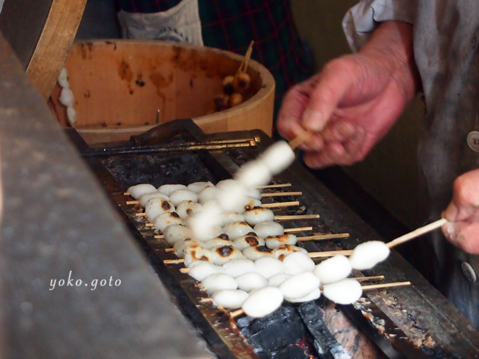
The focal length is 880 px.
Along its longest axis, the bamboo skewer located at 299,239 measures 0.20 m.
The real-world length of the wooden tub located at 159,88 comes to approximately 0.36 m.
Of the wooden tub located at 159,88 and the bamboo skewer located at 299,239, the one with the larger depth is the wooden tub.
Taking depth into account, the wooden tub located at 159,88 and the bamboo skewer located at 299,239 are 0.60 m apart.
